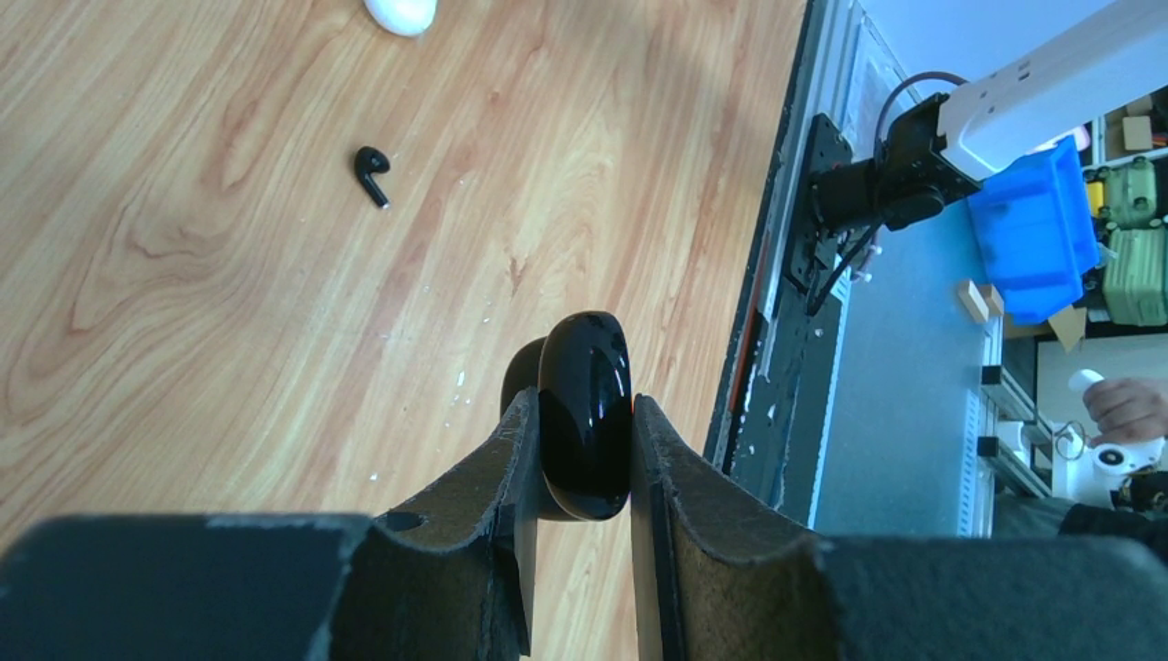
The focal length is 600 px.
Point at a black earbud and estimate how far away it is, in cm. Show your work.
Location: (372, 171)
Edges: (370, 198), (372, 147)
Apparent size = √((372 - 370)² + (198 - 147)²) = 51 px
True size ≈ 2.6 cm
Distance from the camera = focal length · true size / apparent size = 600 · 2.6 / 51 = 30.6 cm
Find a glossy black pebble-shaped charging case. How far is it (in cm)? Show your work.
Location: (584, 415)
Edges: (581, 313), (589, 519)
Apparent size = √((589 - 581)² + (519 - 313)²) = 206 px
True size ≈ 5.0 cm
Distance from the camera = focal length · true size / apparent size = 600 · 5.0 / 206 = 14.6 cm
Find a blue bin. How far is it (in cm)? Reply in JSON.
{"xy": [1033, 227], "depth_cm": 84.0}
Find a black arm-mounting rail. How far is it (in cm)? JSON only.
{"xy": [787, 346], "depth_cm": 55.1}
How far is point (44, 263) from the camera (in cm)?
23.1
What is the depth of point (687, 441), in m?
0.457
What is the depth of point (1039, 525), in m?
0.891
